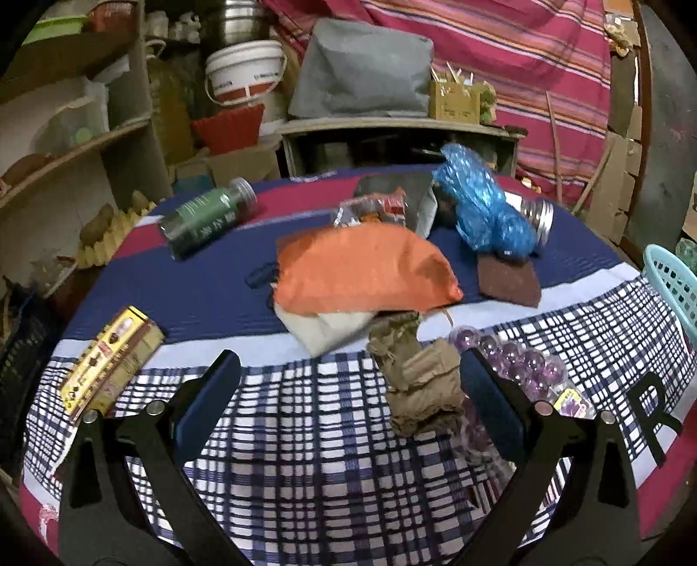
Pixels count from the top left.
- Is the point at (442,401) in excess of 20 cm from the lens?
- no
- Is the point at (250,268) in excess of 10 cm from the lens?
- yes
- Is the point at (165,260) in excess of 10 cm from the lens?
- yes
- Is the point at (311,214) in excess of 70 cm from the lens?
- no
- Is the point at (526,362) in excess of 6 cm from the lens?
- yes
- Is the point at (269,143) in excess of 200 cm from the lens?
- no
